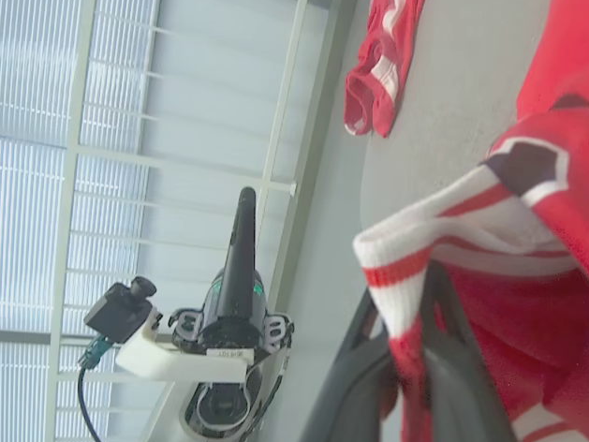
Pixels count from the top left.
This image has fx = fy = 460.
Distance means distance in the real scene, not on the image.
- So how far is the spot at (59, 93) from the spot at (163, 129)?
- Roughly 0.25 m.
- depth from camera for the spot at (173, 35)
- Roughly 1.36 m.
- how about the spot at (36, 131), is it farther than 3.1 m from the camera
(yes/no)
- No.
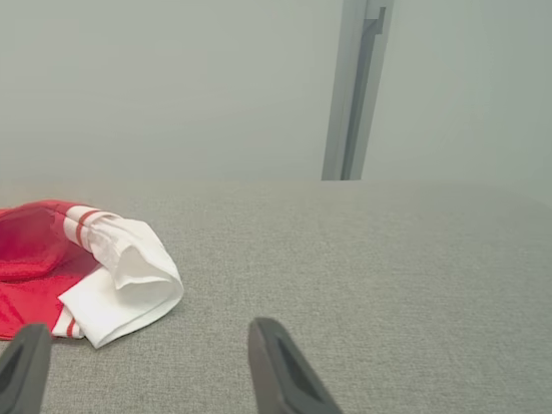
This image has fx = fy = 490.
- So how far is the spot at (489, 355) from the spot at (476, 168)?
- Roughly 0.67 m.
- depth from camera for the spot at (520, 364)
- Roughly 0.31 m.
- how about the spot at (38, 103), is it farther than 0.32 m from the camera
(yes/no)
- Yes.
